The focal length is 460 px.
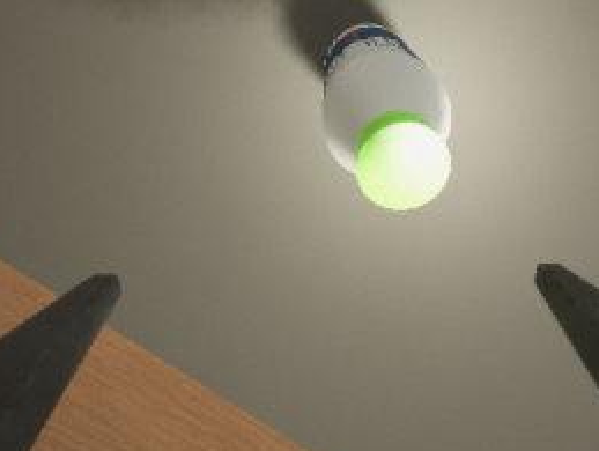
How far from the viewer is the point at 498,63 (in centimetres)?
26.5

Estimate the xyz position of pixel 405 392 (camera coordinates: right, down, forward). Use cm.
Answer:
(9.8, 14.4, 41.4)

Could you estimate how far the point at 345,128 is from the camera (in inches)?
6.53

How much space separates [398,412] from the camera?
0.428 m

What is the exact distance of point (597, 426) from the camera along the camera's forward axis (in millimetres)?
426

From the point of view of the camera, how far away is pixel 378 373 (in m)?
0.404

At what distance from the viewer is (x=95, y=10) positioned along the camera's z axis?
0.269 metres

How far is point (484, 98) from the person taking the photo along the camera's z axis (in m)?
0.277

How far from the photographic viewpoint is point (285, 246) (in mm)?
344

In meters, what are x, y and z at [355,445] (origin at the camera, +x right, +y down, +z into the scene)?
(0.058, 0.203, 0.453)
